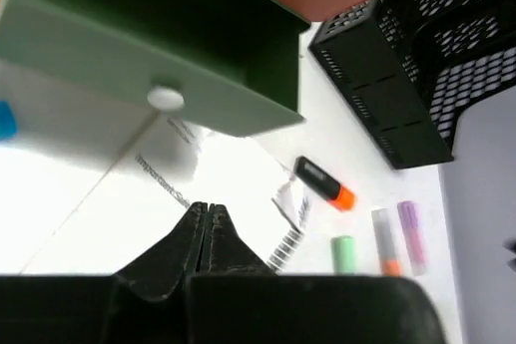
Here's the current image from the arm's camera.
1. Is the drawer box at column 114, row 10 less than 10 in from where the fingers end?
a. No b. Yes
b.
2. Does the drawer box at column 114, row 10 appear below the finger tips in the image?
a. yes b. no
b.
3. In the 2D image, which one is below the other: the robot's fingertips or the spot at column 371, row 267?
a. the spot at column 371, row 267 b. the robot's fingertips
a.
